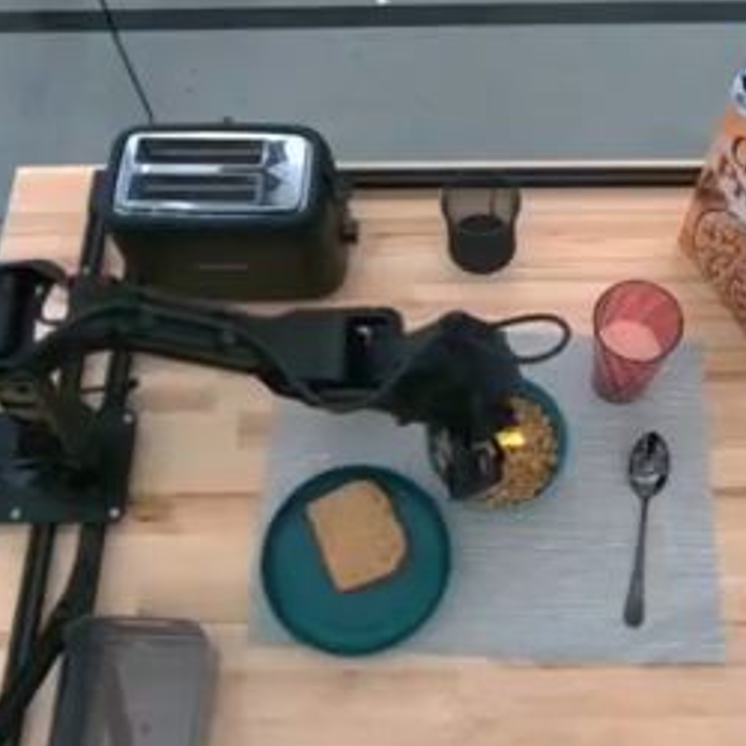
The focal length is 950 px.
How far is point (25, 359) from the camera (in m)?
0.670
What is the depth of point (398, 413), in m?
0.839
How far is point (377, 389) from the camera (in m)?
0.783
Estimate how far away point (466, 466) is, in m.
0.863
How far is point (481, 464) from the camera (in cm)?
85.3
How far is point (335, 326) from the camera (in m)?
0.779
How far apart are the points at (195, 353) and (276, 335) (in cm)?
6.4
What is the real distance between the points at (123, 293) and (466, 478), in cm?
33.9
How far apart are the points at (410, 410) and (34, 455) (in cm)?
36.1
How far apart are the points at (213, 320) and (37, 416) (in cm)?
22.3
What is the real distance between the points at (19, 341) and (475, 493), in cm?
39.8
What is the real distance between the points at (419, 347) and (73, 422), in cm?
37.5
